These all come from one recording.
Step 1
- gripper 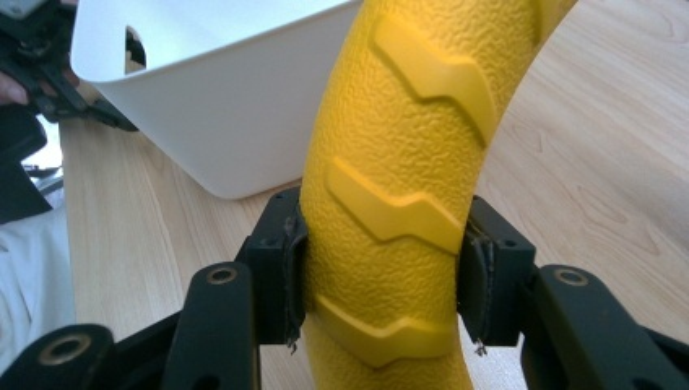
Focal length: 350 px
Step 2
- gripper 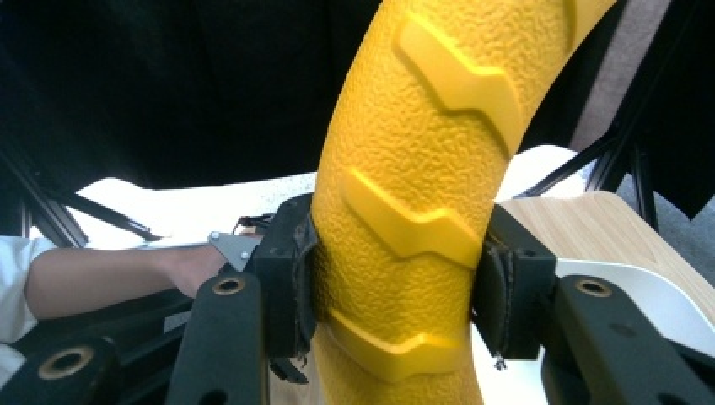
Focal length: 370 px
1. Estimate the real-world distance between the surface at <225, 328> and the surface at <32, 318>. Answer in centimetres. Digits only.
55
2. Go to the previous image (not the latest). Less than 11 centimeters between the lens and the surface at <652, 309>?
no
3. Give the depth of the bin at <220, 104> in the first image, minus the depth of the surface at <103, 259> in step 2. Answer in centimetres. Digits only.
-22
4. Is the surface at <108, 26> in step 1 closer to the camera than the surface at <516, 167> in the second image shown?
yes
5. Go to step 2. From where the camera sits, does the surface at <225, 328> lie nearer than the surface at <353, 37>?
yes
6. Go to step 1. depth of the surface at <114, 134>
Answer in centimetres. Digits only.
38
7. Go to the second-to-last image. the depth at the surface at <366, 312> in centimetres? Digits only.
8
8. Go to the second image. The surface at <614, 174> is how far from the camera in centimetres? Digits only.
131
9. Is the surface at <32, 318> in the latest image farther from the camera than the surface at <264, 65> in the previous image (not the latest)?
yes
